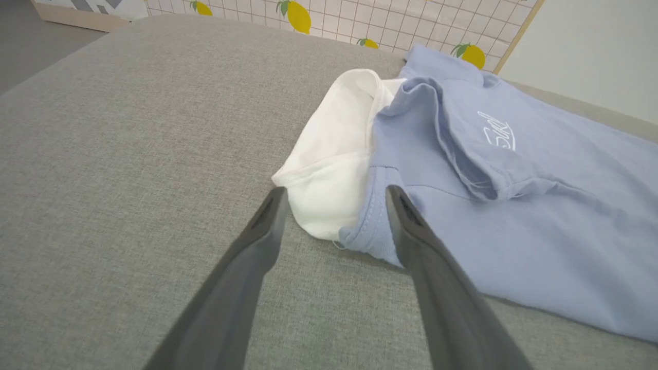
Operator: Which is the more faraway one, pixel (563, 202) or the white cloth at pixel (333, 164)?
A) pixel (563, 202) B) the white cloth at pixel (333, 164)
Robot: A
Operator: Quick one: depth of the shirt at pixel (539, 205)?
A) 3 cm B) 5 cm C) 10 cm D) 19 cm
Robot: D
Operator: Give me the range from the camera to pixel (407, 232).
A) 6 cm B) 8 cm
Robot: B
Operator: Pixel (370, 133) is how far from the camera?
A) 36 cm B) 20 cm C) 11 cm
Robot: B
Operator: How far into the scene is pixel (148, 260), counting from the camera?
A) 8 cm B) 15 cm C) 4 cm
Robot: B
